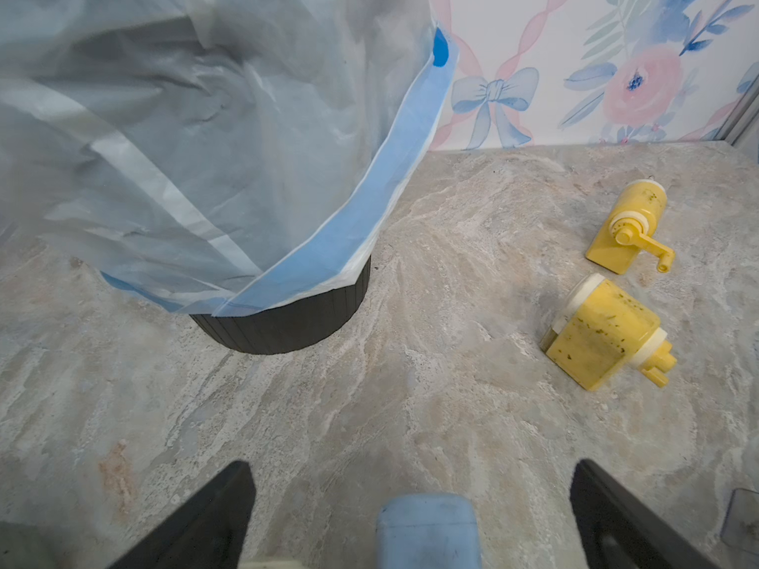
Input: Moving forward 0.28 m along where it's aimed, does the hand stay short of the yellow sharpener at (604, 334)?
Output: No
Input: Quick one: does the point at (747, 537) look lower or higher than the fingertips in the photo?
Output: Lower
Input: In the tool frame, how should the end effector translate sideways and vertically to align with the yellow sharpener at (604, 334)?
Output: 15.2 cm to the right, 6.6 cm down
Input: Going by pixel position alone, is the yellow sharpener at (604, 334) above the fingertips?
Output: Yes
